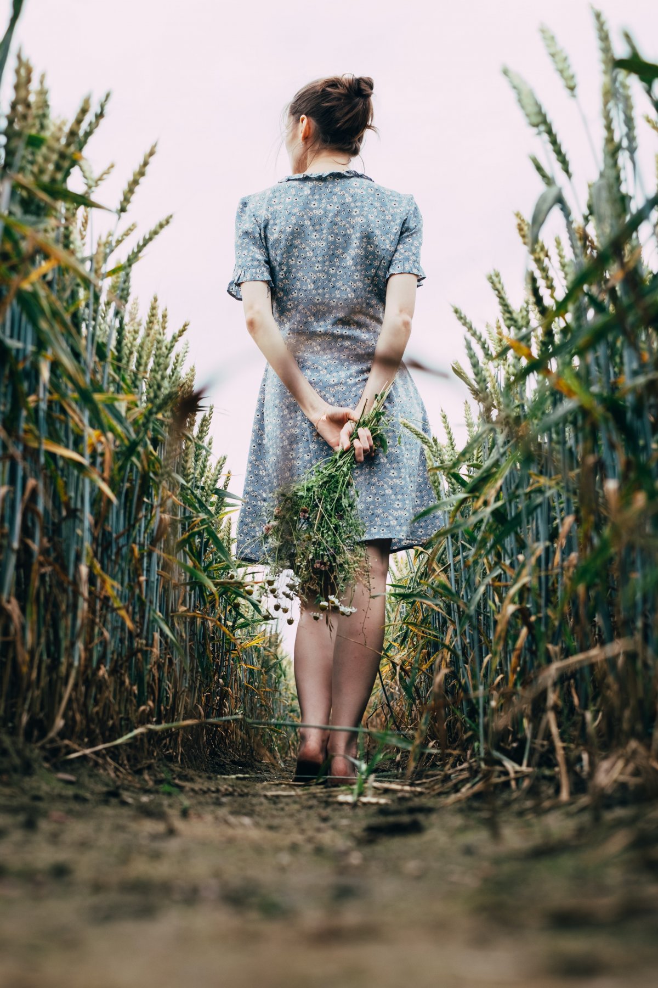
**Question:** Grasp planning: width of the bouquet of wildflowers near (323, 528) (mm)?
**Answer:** 216mm

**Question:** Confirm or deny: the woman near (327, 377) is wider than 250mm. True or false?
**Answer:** true

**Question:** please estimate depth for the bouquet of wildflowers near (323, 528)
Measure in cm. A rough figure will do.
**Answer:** 276cm

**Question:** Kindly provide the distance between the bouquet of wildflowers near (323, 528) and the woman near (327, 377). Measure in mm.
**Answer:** 372mm

